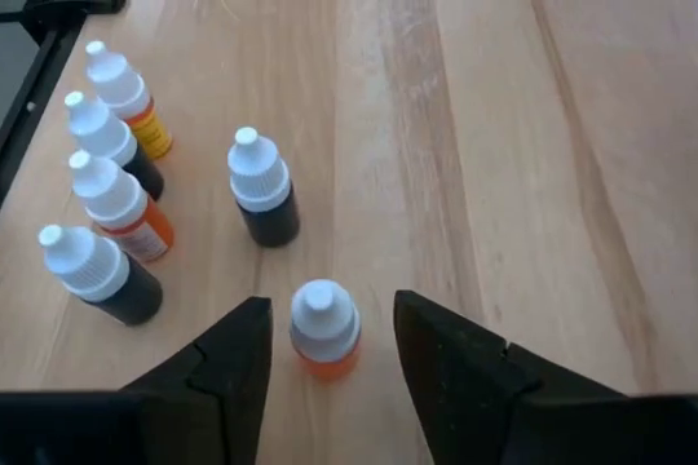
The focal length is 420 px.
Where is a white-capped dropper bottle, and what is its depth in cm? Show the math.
Position in the image: (118, 83)
Edges: (87, 46), (170, 146)
Apparent size = sqrt((170 - 87)^2 + (146 - 46)^2) = 130 px
Physical size ≈ 4.7 cm
Distance from the camera = focal length * physical size / apparent size = 420 * 4.7 / 130 = 15.2 cm
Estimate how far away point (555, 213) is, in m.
0.14
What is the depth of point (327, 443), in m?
0.12
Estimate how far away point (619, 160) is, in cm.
14.8
